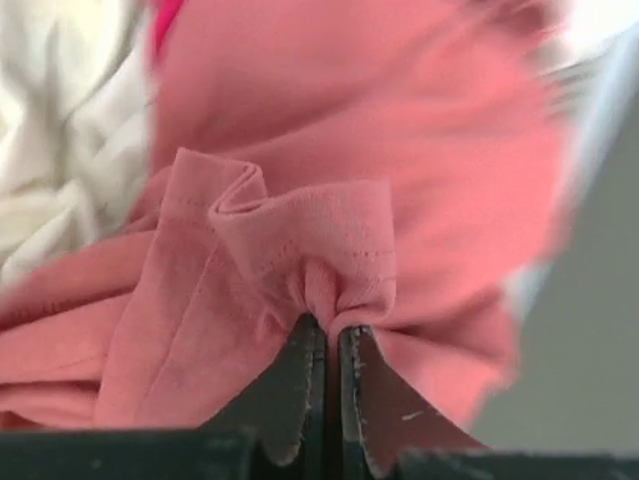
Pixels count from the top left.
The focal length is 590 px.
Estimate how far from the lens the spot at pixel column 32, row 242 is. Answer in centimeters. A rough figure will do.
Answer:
22
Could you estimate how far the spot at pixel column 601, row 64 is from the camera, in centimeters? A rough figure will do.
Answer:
27
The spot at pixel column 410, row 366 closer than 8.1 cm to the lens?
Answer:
no
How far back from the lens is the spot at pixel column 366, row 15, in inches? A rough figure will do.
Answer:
8
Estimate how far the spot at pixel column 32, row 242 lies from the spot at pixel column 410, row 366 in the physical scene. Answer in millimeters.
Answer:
145
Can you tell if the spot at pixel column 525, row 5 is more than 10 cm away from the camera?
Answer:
yes
